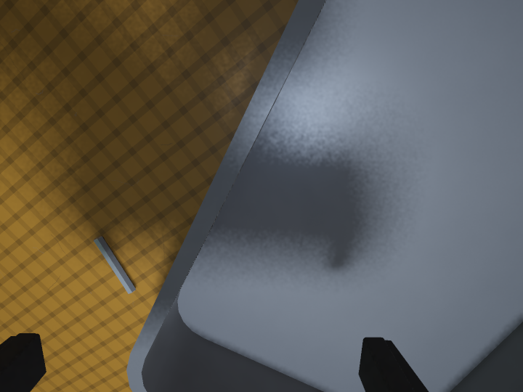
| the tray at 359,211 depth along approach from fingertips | 5.0 cm. |
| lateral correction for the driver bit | Left: 5.7 cm. |
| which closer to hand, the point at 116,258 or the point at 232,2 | The point at 116,258. |
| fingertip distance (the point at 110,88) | 11.8 cm. |
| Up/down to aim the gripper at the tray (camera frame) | Up. |
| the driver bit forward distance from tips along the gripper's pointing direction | 6.2 cm. |
